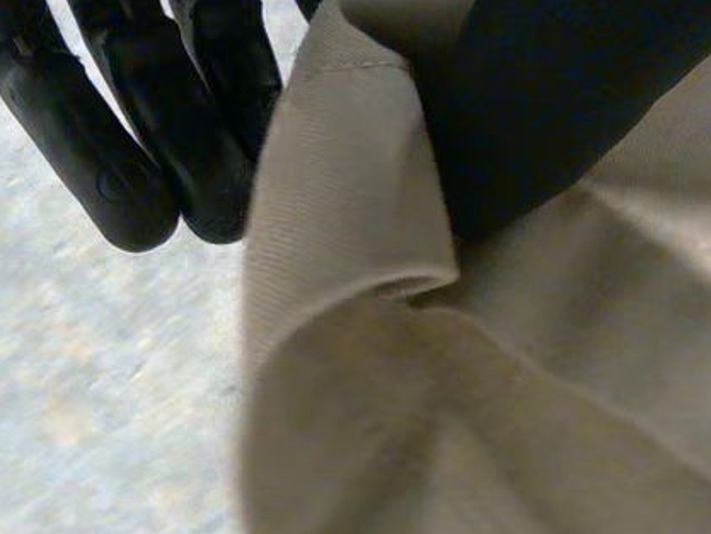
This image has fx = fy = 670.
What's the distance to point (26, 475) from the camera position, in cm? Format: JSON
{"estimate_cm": 42.7}
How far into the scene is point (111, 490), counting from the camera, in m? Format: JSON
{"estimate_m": 0.448}
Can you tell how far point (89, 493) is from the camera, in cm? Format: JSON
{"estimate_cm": 44.3}
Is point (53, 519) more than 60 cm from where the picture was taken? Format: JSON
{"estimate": false}
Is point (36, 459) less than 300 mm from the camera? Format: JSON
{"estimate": false}
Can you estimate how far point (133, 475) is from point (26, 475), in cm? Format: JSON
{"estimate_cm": 7.0}
